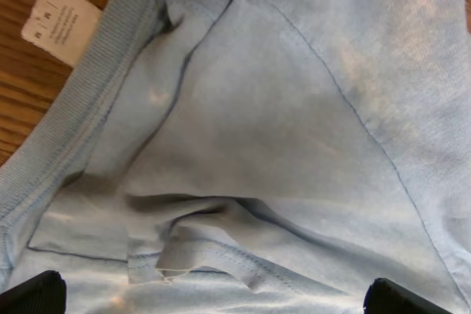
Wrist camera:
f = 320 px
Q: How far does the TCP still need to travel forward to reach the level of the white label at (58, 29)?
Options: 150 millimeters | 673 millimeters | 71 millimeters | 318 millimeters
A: 71 millimeters
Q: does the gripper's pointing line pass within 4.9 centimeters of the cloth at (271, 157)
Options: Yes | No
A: Yes
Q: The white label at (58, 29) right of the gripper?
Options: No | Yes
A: No
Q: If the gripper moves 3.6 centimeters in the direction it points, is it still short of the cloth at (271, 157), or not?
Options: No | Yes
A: Yes
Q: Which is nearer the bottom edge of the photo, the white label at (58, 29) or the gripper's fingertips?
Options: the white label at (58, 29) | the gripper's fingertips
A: the gripper's fingertips
